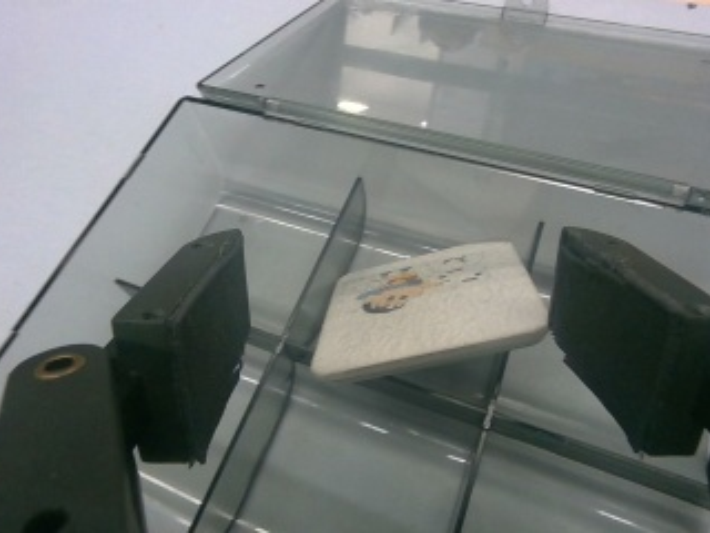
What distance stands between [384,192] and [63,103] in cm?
17.8

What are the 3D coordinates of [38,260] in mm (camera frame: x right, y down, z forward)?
(-125, -2, 192)

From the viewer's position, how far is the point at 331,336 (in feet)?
0.414

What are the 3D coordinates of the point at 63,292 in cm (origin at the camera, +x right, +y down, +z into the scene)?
(-8.0, 0.7, 13.4)

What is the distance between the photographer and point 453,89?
0.211 m

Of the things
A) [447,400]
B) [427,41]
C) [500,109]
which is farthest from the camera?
[427,41]

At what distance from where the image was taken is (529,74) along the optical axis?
0.689 ft

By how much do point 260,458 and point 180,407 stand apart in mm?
80

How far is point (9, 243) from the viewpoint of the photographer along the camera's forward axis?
0.198 metres

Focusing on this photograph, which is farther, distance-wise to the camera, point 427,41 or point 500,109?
point 427,41

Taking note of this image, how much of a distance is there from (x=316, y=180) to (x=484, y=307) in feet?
0.274

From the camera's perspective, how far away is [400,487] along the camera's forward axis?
0.135 meters

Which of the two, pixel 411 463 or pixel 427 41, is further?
pixel 427 41

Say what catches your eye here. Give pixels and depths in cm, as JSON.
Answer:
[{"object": "white eraser", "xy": [431, 309], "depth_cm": 12.3}, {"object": "divider", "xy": [325, 285], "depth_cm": 15.0}]

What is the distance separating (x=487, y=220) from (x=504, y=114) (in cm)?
7.0

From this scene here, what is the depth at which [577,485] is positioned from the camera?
12.8 cm

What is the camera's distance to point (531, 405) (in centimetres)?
14.2

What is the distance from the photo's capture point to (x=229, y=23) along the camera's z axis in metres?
0.254
